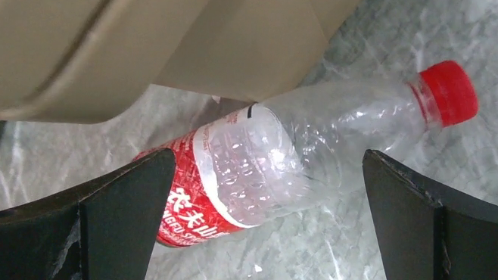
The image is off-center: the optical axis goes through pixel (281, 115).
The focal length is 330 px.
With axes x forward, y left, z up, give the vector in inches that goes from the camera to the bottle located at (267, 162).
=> (6.0, 0.3, -0.9)
